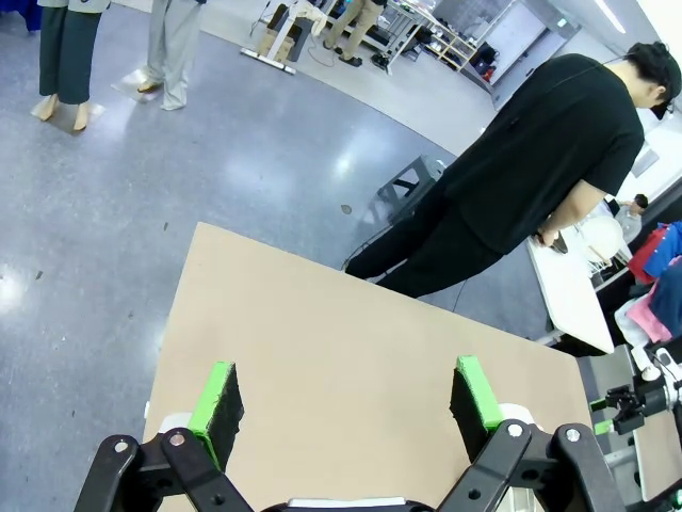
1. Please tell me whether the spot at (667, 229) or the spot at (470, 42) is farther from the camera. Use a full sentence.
Of the two, the spot at (667, 229) and the spot at (470, 42), the farther is the spot at (470, 42).
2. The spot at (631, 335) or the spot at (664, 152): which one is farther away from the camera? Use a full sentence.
In this photo, of the spot at (631, 335) and the spot at (664, 152), the more distant one is the spot at (664, 152).
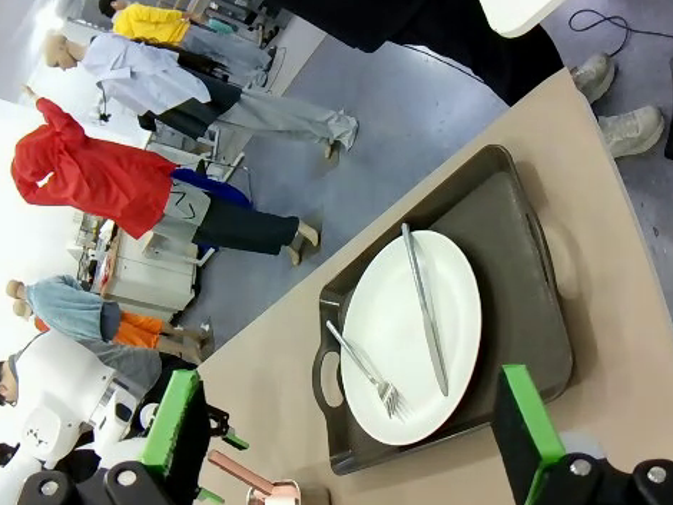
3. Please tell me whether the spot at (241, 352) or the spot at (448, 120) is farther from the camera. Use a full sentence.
Of the two, the spot at (241, 352) and the spot at (448, 120), the farther is the spot at (448, 120).
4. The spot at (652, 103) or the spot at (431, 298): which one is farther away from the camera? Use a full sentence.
In this photo, of the spot at (652, 103) and the spot at (431, 298), the more distant one is the spot at (652, 103).
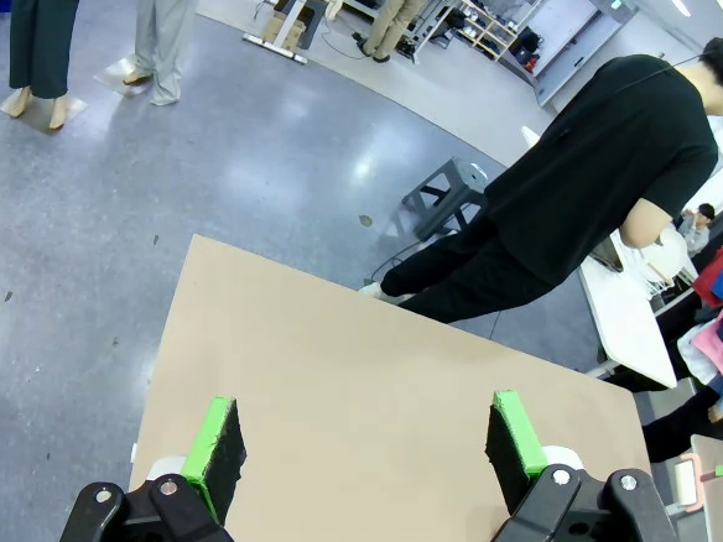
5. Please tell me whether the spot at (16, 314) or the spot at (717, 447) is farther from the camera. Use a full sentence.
Of the two, the spot at (16, 314) and the spot at (717, 447), the farther is the spot at (717, 447).
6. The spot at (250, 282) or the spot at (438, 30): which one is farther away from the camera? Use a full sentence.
In this photo, of the spot at (250, 282) and the spot at (438, 30), the more distant one is the spot at (438, 30).
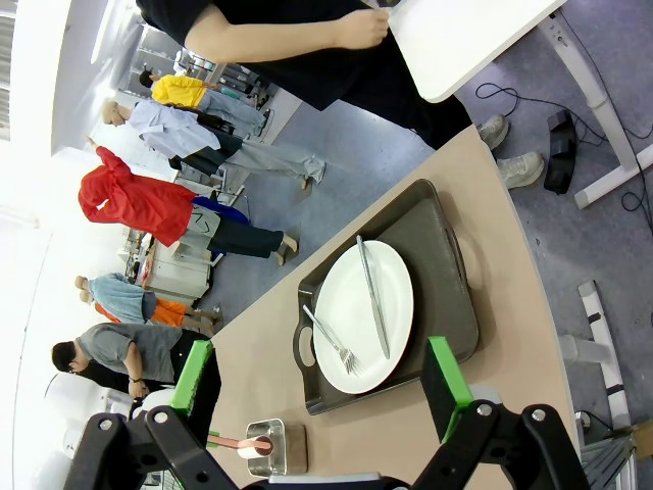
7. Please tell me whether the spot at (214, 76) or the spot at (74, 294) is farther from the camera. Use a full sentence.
Of the two, the spot at (214, 76) and the spot at (74, 294), the farther is the spot at (74, 294).
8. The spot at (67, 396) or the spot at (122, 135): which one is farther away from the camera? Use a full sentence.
In this photo, of the spot at (67, 396) and the spot at (122, 135), the more distant one is the spot at (122, 135).
